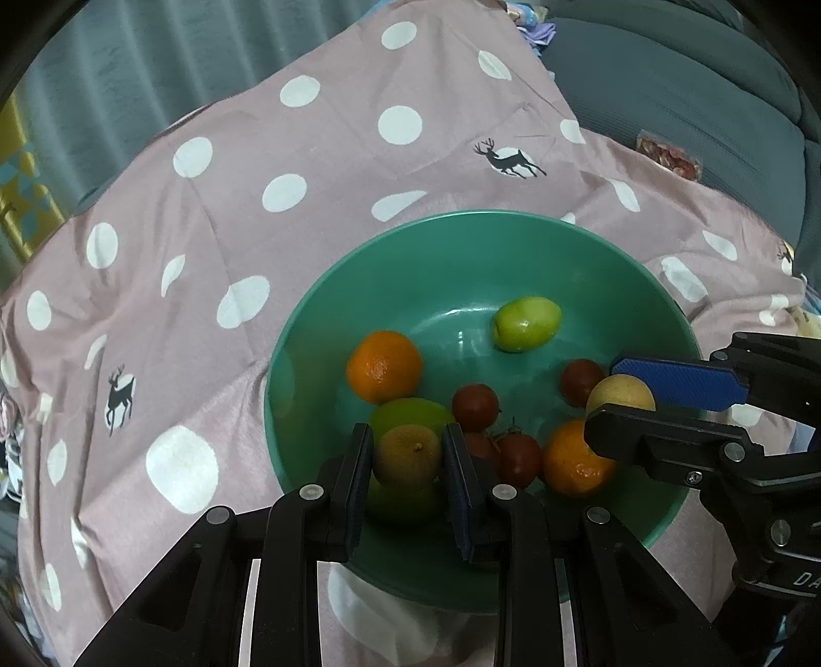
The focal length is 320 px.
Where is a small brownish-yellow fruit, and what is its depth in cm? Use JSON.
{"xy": [407, 458], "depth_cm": 10.4}
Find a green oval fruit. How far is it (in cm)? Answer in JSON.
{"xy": [525, 324], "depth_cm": 18.6}
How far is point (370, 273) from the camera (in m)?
0.19
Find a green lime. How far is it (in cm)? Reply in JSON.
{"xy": [406, 413], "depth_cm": 16.3}
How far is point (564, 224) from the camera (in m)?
0.16
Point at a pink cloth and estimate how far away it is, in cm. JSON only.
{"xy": [256, 154], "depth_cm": 37.2}
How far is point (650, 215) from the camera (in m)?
0.31
